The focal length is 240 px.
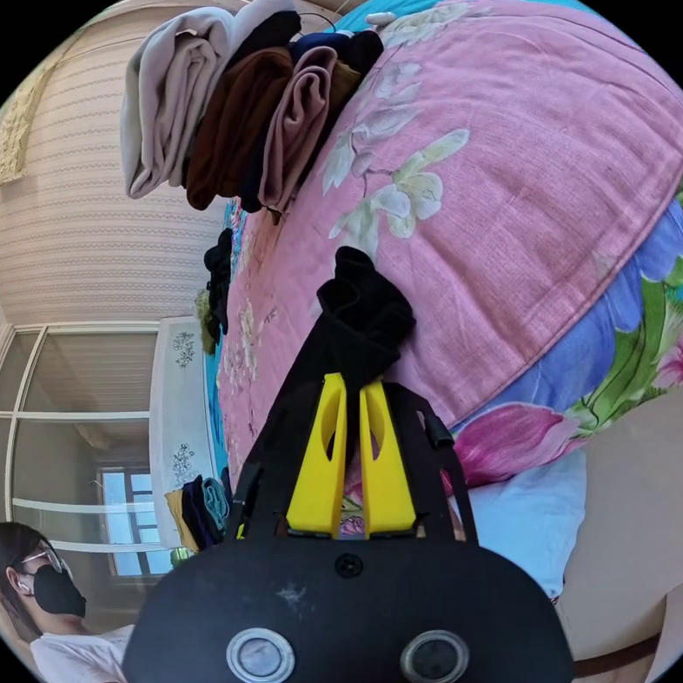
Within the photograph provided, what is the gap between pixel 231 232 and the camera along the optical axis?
3.868 feet

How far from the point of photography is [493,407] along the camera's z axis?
0.13 metres

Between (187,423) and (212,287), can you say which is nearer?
(212,287)

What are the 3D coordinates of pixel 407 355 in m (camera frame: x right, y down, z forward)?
(0.048, 0.010, 0.172)

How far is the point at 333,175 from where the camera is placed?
274 millimetres

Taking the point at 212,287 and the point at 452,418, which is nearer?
the point at 452,418

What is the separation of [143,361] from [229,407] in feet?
6.31

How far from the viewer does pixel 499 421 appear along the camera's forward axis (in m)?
0.13

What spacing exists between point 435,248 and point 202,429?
78.57 inches

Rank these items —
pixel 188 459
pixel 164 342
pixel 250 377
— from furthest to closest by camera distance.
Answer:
pixel 164 342, pixel 188 459, pixel 250 377

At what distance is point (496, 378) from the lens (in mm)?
123

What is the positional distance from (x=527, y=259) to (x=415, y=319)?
0.08 m

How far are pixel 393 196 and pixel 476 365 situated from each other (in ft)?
0.48

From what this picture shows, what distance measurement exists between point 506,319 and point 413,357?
7.0 cm

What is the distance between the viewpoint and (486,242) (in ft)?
0.38

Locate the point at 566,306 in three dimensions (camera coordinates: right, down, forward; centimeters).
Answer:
(10.8, -2.1, 8.8)

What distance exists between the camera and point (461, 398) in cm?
14.2

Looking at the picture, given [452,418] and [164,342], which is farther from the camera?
[164,342]

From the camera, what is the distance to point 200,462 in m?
1.46

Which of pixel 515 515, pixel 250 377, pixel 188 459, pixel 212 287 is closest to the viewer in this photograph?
pixel 515 515

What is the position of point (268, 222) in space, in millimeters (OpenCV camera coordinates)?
(-170, -281, 534)

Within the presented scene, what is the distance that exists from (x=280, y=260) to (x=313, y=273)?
14.9 centimetres

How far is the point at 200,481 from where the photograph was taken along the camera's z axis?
3.211ft
